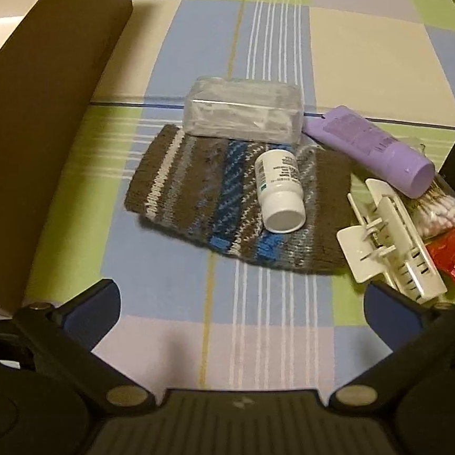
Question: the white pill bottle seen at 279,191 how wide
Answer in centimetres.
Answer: Just about 2.7 centimetres.

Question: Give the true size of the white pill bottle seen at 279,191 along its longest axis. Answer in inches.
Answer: Probably 2.0 inches.

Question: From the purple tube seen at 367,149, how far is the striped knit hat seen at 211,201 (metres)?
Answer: Close to 0.113 metres.

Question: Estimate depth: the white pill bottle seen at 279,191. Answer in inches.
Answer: Maybe 8.8 inches.

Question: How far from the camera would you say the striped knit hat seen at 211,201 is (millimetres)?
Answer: 237 millimetres.

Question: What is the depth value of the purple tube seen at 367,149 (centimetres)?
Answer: Close to 25.9 centimetres.

